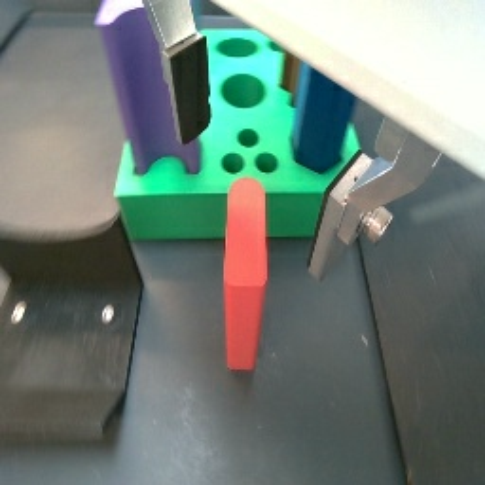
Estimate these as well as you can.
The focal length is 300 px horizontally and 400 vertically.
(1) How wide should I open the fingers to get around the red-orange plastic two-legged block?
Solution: 2.3 cm.
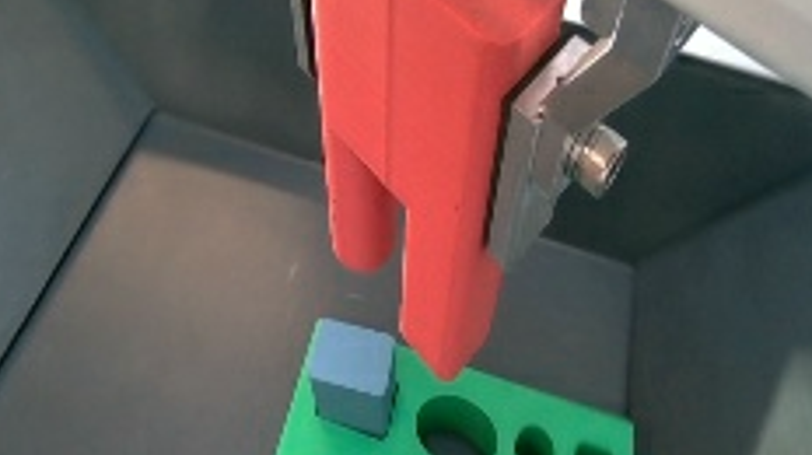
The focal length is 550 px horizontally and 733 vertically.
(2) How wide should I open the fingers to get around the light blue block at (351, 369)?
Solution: 5.3 cm.
